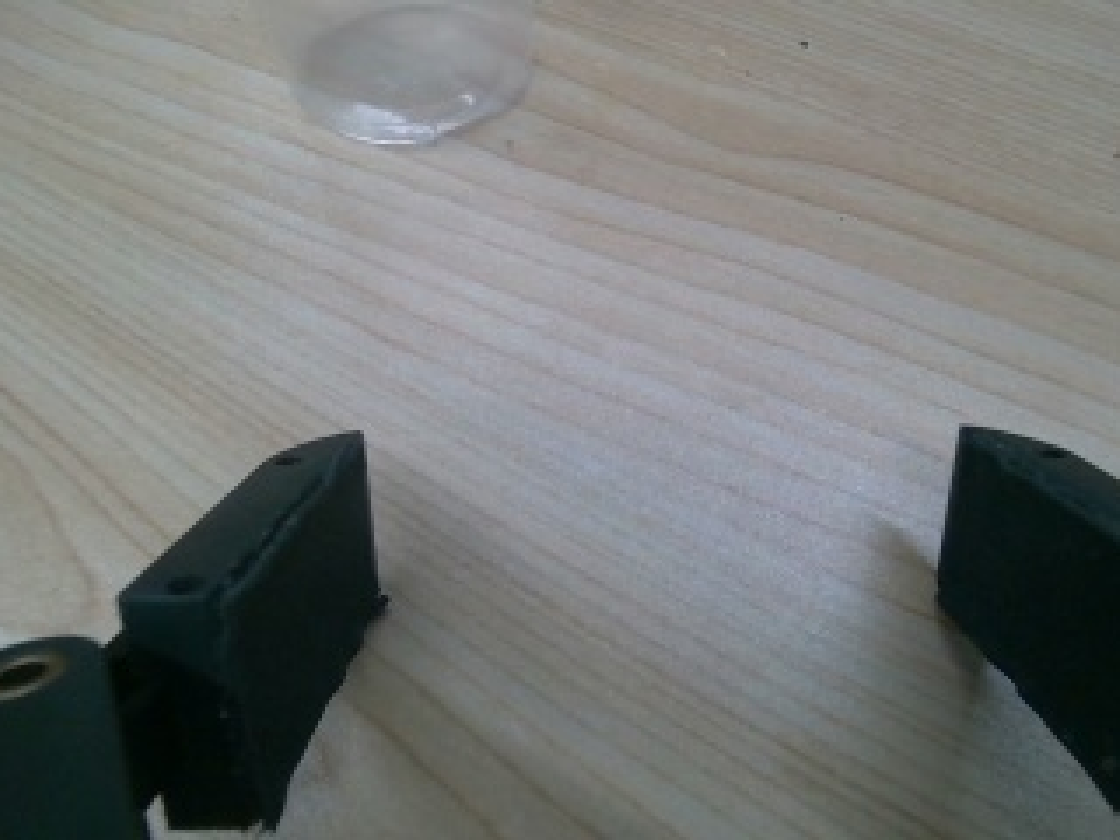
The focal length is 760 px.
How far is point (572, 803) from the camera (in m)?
0.090
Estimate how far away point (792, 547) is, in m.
0.105
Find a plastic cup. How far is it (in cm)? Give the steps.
Position in the image: (407, 68)
Opposite edges: (288, 71), (530, 71)
Apparent span = 530 − 288 = 242 px
True span ≈ 4.9 cm
Depth = focal length × true span ÷ apparent span = 760 × 4.9 ÷ 242 = 15.4 cm
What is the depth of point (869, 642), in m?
0.099
